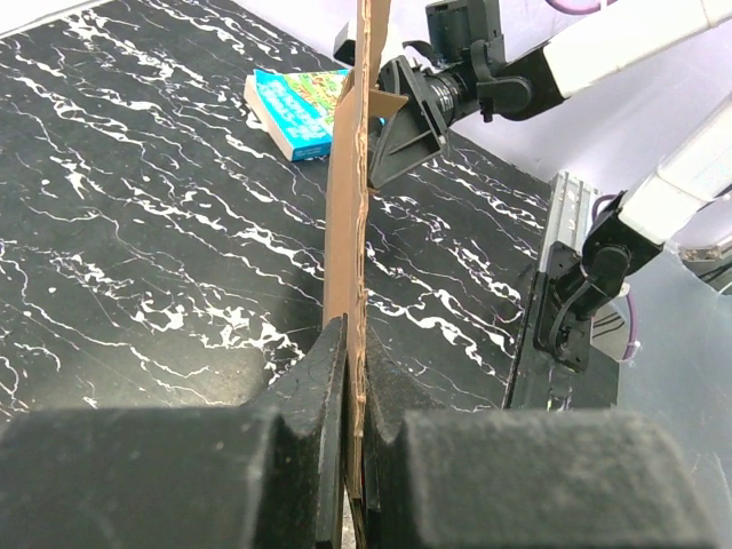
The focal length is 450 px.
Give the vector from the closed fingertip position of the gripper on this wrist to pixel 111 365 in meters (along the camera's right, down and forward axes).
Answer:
(-0.196, 0.052, 0.208)

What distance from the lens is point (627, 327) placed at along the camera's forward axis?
59.8 cm

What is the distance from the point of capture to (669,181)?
0.430 meters

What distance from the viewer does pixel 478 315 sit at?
1.709 feet

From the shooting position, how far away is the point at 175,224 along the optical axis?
0.453m

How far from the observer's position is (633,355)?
0.572 metres

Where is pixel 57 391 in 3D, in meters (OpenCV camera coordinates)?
(-0.226, 0.086, 0.334)

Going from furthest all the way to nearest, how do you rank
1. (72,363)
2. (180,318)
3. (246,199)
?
1. (246,199)
2. (180,318)
3. (72,363)

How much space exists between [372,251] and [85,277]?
29.0 cm

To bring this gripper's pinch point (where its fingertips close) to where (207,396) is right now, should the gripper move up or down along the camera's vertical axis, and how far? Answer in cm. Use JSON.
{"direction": "down", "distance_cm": 7.9}

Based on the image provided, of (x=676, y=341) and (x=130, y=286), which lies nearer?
(x=130, y=286)

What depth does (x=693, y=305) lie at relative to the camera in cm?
68.1

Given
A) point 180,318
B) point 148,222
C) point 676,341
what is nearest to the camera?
point 180,318

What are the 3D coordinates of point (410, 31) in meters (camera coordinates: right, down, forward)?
(0.084, -0.393, 0.710)

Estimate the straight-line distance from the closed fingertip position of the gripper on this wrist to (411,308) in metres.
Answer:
0.349

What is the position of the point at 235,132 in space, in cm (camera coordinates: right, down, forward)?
(-15.4, -18.2, 56.0)

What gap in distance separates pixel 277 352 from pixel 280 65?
0.474m

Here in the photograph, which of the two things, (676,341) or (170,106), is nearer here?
(170,106)

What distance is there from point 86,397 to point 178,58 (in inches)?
18.71

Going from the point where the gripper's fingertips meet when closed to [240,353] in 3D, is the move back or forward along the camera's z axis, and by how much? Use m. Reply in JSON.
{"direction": "forward", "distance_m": 0.250}

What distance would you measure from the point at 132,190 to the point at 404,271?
305mm

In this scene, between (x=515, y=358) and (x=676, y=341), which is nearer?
(x=515, y=358)

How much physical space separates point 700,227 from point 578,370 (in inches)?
16.91

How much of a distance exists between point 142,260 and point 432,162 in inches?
16.76

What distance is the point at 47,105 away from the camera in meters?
0.486

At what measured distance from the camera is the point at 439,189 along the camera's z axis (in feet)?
2.076

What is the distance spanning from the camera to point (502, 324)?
525 mm
